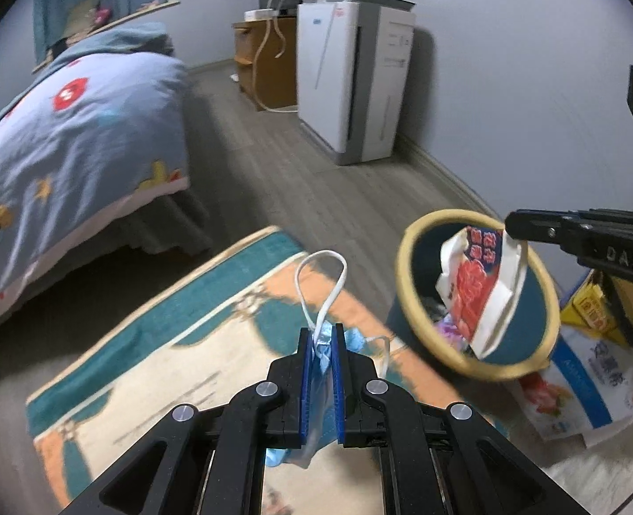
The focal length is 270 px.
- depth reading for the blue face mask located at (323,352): 11.2 centimetres
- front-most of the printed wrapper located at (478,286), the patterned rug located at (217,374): the printed wrapper
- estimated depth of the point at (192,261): 63.1 centimetres
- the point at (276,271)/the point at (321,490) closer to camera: the point at (321,490)
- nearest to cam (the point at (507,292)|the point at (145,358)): the point at (507,292)
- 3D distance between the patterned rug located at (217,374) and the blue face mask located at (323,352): 19.7 centimetres
